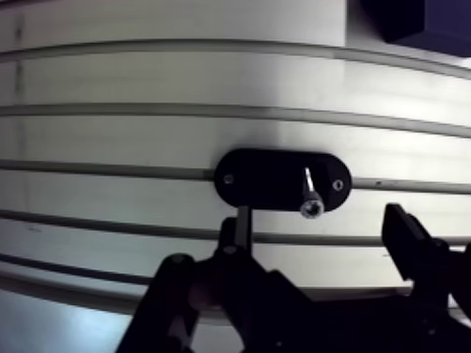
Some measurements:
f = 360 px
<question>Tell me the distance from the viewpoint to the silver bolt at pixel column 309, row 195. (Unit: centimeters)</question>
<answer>23.0 cm.</answer>
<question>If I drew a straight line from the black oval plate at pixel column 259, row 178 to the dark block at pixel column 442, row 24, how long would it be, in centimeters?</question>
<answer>16.7 cm.</answer>
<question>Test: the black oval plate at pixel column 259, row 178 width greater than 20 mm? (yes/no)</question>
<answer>Yes.</answer>
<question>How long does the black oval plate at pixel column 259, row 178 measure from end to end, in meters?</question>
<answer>0.105 m.</answer>
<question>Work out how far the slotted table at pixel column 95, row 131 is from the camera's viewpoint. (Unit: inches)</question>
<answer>10.6 in.</answer>
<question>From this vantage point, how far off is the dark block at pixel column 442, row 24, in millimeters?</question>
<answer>182 mm.</answer>
